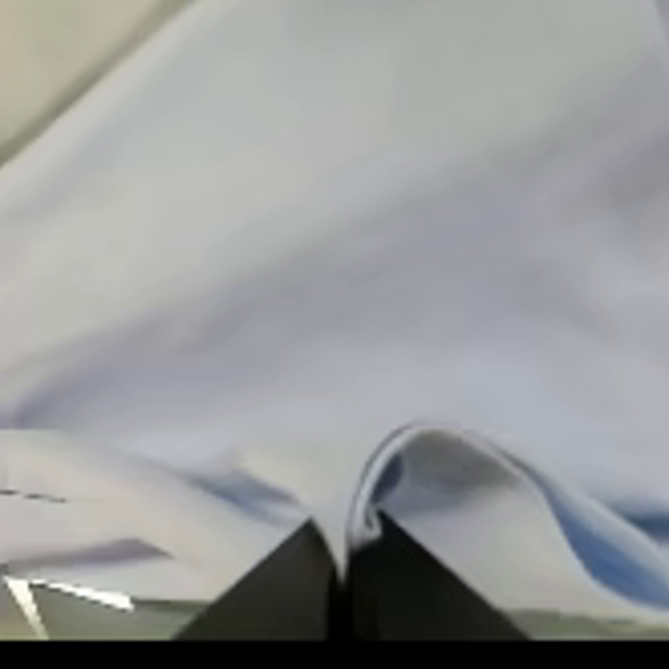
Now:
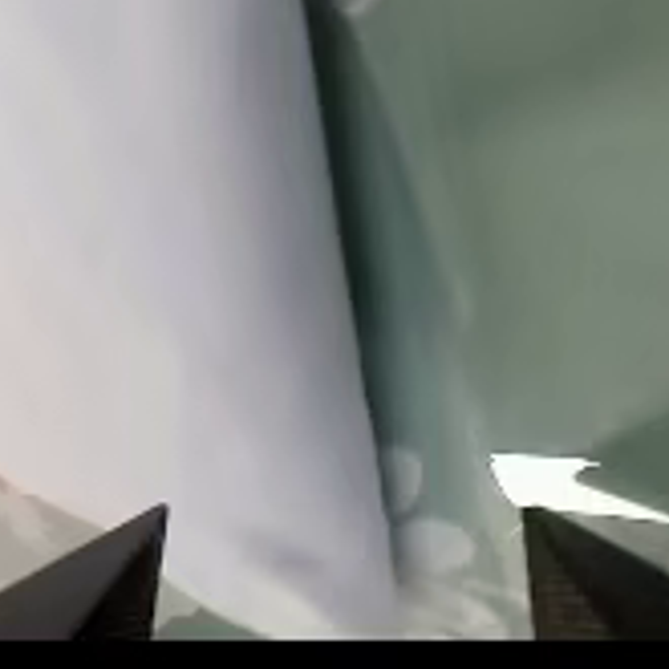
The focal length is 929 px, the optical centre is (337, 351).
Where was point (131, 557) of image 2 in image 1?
on the gripper
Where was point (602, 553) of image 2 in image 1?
on the gripper
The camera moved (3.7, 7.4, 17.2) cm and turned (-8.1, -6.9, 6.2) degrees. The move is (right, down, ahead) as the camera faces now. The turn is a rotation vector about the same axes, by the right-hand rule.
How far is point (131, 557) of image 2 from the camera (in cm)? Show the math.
Same point in image 1: it moves with the camera, so can't triangulate
Depth by eye ≈ 16.7 cm
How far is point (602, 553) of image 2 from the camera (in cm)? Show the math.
Same point in image 1: it moves with the camera, so can't triangulate
Depth by eye ≈ 16.6 cm
